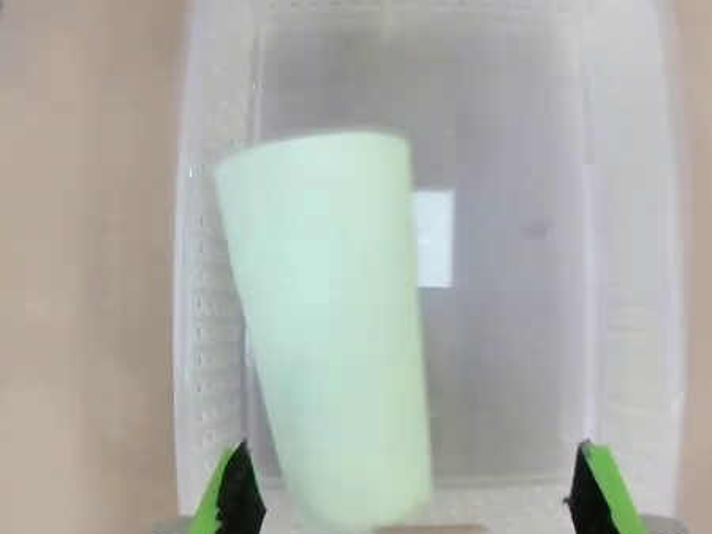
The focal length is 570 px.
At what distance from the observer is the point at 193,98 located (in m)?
0.237

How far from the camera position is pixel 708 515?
0.277 m

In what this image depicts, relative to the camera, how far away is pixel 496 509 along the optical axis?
0.937ft

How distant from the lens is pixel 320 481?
0.725 feet

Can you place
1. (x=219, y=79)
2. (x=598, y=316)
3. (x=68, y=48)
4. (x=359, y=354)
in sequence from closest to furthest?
(x=359, y=354)
(x=219, y=79)
(x=598, y=316)
(x=68, y=48)

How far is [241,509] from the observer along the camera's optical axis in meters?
0.122

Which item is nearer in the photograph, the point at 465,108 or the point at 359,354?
the point at 359,354

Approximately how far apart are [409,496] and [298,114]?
0.206 metres

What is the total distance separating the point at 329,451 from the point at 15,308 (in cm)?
22.4

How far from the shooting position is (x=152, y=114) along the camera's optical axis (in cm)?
31.6

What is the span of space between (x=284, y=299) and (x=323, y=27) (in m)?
0.179

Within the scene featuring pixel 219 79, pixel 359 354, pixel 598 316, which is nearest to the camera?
pixel 359 354

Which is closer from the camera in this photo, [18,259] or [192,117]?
[192,117]

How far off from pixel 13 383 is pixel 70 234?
9.8 cm

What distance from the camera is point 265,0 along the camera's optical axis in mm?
318

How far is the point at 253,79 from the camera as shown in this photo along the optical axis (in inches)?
12.36

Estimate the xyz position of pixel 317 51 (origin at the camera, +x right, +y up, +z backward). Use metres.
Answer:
(-0.024, 0.123, -0.314)

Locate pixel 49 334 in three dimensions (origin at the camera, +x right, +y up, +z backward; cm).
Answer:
(-18.2, -3.8, -30.7)

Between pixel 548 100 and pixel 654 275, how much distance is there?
0.403 feet

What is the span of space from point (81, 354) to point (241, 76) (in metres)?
0.182

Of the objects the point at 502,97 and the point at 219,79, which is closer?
the point at 219,79

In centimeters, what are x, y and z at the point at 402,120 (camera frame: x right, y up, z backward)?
(2.5, 8.0, -30.8)

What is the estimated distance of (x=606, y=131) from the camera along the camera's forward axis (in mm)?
302
